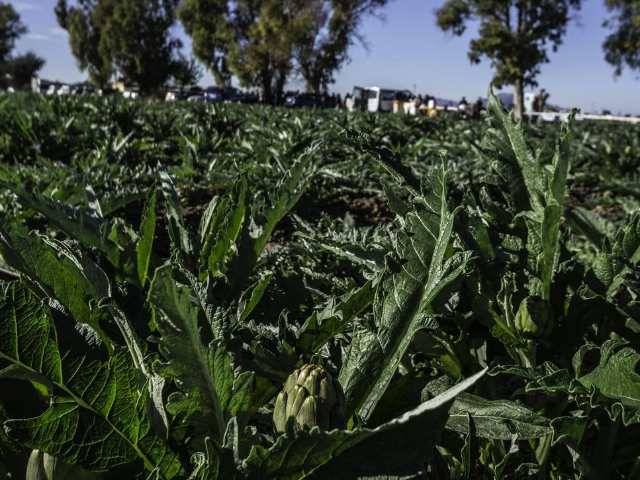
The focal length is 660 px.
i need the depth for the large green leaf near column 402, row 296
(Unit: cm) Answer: That's 85.7 centimetres.
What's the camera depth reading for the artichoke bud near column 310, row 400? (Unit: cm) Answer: I'd estimate 83.0 centimetres.
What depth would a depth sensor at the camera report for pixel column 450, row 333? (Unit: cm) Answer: I'd say 91.2 centimetres.
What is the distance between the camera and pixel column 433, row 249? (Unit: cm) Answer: Around 86.7 centimetres.
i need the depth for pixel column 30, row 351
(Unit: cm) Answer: Its depth is about 84.3 centimetres.
